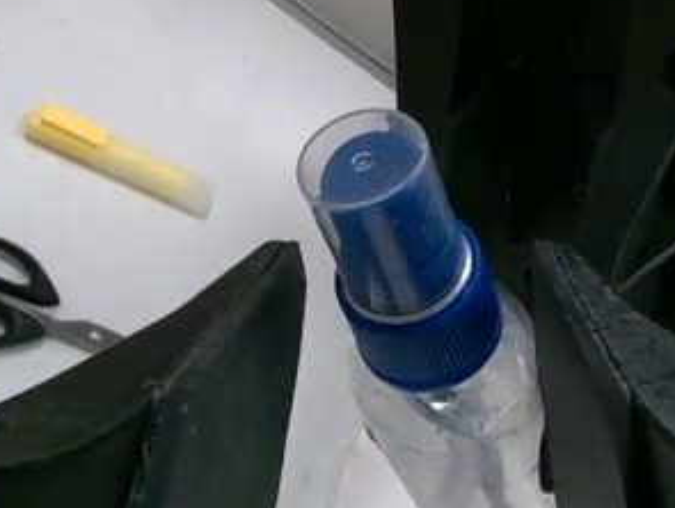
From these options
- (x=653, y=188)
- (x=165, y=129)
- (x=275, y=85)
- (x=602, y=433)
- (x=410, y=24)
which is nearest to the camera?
(x=602, y=433)

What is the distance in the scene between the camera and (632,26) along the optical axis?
0.554ft

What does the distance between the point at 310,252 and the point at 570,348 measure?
52.4 cm

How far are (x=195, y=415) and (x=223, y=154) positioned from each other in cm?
55.2

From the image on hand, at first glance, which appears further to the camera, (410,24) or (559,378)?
(410,24)

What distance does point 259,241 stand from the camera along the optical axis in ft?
1.995

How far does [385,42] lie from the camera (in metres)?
0.847

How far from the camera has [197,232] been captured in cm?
58.6

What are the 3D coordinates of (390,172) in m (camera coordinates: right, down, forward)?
(0.007, -0.010, 0.110)

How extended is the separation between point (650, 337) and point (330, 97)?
26.03 inches

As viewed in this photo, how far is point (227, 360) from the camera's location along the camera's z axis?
0.106 meters

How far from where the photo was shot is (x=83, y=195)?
1.826 ft

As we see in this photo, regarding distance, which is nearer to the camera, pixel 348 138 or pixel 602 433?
pixel 602 433

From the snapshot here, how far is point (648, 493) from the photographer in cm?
6.6

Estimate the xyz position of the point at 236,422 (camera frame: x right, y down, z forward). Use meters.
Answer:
(-0.012, 0.020, 0.111)

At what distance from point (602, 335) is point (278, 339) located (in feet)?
0.174

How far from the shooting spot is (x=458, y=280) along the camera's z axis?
12.3 cm

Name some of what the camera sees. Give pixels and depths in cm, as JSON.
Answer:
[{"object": "bottle", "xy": [440, 390], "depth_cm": 13.3}, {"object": "yellow tube", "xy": [120, 161], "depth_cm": 57.1}]
